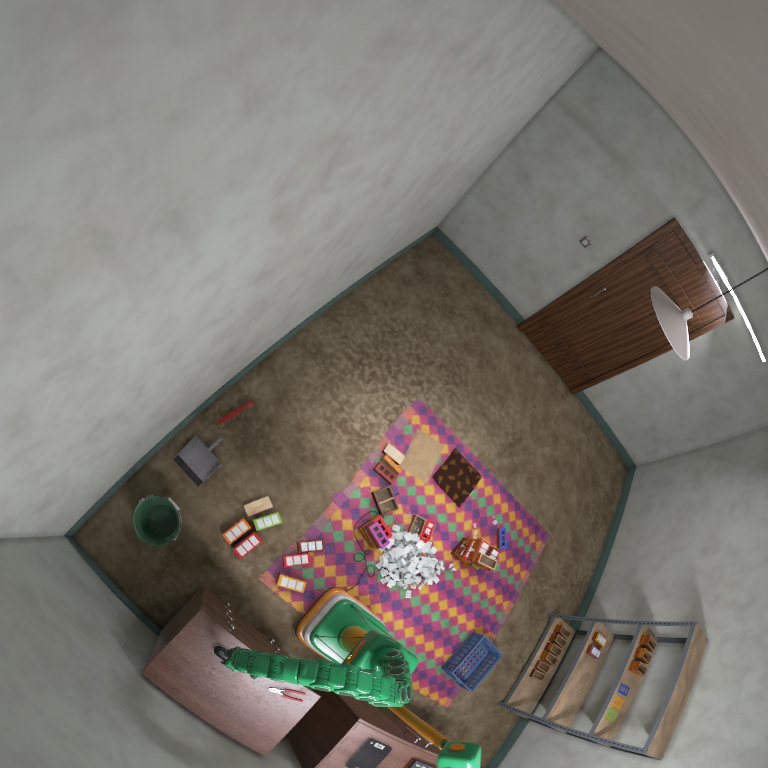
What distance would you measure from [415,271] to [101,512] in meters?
3.296

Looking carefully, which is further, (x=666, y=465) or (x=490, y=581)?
(x=666, y=465)

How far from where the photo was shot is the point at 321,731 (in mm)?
1407

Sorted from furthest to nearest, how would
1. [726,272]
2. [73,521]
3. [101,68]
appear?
[726,272], [73,521], [101,68]

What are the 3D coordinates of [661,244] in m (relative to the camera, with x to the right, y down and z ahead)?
(2.295, -1.154, 2.425)

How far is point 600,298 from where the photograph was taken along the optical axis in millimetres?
3120

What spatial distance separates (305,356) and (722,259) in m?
3.521

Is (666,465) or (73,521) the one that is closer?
(73,521)

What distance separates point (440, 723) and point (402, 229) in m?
3.922

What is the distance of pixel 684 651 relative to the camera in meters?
1.548

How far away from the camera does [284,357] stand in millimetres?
2709

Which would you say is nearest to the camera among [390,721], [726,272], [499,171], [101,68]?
[101,68]

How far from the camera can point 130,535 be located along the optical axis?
1.851 metres

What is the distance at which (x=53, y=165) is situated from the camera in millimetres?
361

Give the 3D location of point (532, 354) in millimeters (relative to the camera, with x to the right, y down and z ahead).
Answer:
(1614, -321, 3925)

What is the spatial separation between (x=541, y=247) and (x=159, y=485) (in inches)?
144.69

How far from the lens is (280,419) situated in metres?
2.543

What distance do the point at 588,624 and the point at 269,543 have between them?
3.074m

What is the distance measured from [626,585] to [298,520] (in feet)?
10.331

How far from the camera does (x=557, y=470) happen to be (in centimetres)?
352.1

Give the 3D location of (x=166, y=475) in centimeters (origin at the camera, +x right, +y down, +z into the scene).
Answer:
(-136.7, 57.5, 208.4)

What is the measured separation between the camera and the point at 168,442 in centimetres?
215.7

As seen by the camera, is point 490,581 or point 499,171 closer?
point 490,581
